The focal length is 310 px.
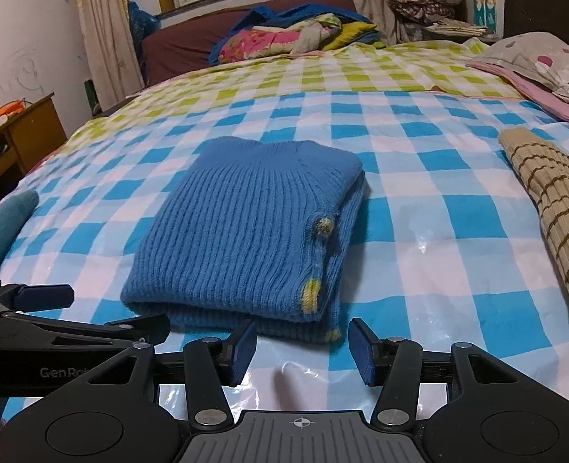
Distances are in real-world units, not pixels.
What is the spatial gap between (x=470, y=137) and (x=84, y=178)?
0.672 metres

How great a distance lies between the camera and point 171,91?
3.403 ft

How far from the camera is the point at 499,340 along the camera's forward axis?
165mm

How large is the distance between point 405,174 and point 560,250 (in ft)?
0.604

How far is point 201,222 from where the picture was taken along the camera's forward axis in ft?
0.766

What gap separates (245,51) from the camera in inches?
63.65

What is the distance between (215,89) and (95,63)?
1824 millimetres

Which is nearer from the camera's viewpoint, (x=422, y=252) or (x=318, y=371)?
(x=318, y=371)

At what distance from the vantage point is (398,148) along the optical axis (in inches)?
14.75

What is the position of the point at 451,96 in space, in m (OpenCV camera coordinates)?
(0.360, -0.303, 0.565)

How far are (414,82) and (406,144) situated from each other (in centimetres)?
36.7

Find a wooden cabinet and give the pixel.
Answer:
(14, 138)

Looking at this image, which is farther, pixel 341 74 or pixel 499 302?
pixel 341 74

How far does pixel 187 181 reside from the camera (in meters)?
0.278

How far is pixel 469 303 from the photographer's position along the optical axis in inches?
7.59

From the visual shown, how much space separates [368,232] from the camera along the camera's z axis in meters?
0.260

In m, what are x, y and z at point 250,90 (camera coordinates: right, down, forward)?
(-0.088, -0.354, 0.723)
